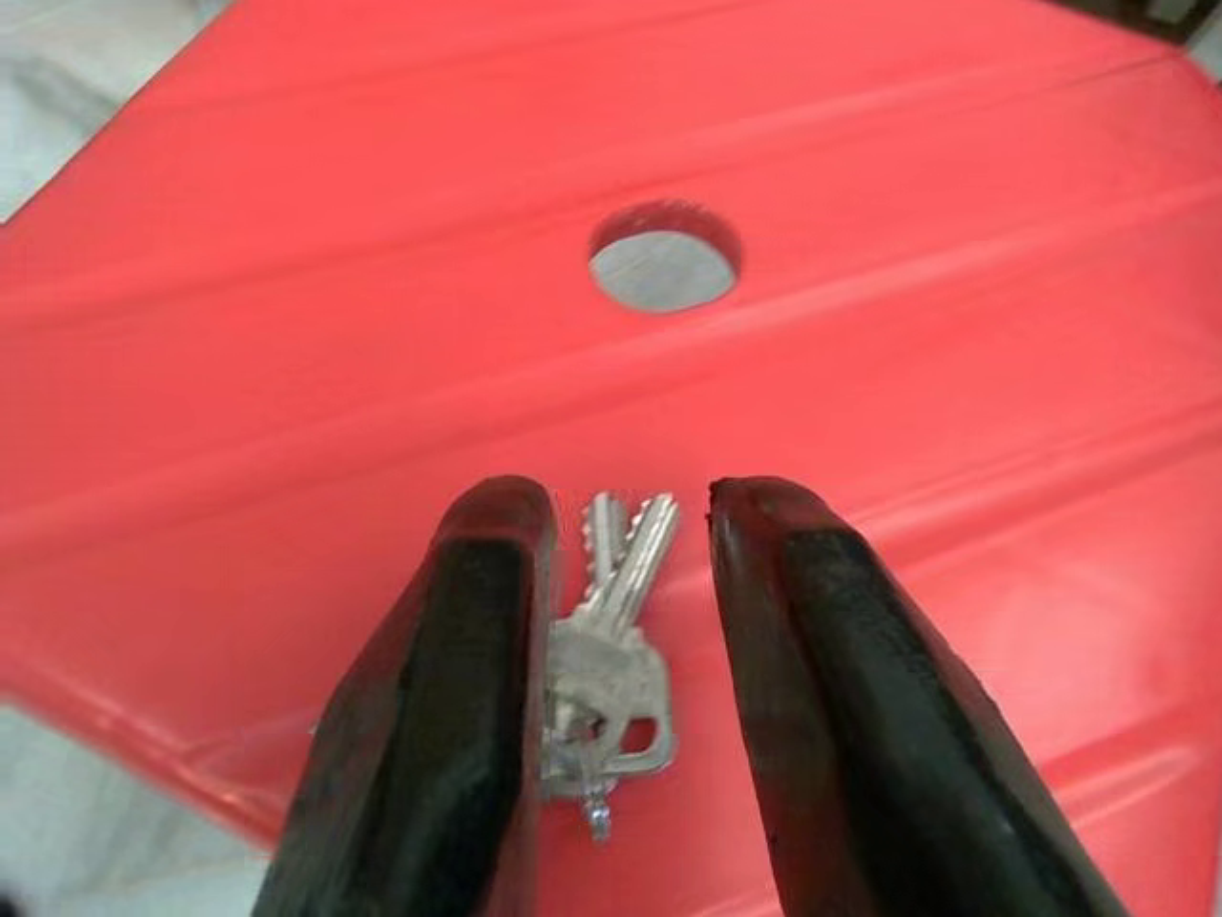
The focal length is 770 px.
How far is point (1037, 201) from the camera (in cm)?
16.7
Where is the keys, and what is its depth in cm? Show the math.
Position in the image: (611, 640)
Opposite edges: (604, 838), (620, 502)
Size in pixels = √((620 - 604)² + (838 - 502)²) = 336 px
Actual size ≈ 5.1 cm
Depth = focal length · actual size / size in pixels = 770 · 5.1 / 336 = 11.7 cm
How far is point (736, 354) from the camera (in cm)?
14.8
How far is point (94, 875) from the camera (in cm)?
52.2
